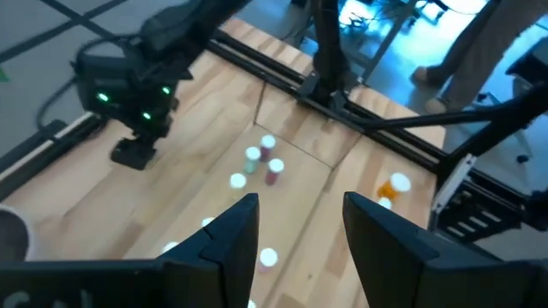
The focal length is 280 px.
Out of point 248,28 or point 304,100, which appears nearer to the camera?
point 304,100

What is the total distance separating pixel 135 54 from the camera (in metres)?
0.380

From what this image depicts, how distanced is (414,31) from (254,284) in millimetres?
3049

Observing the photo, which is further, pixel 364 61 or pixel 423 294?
pixel 364 61

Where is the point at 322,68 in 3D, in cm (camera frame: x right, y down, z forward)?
(11.2, -19.7, 64.8)

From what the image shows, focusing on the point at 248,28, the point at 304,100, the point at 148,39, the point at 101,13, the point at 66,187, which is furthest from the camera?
the point at 101,13

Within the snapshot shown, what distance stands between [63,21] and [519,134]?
3365 millimetres

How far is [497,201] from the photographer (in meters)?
0.682

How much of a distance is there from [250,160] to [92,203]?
11.70 inches

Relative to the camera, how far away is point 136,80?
377mm

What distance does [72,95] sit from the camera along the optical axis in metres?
1.596

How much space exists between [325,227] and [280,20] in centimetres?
226.8

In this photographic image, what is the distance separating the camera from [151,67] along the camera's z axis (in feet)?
1.232

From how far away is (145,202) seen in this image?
0.525m

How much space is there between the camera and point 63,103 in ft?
5.109

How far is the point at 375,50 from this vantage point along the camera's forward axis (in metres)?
2.186

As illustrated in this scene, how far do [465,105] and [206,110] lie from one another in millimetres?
2098

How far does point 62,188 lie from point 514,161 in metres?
2.707

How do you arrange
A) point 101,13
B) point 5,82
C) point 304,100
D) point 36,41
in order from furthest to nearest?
point 101,13, point 36,41, point 5,82, point 304,100

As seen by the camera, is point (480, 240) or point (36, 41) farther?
point (36, 41)

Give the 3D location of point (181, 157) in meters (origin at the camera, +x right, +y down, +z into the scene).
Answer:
(-0.196, 0.007, 0.593)

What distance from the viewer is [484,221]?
725 mm

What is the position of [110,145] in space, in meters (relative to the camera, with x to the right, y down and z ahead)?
(-0.334, -0.017, 0.571)
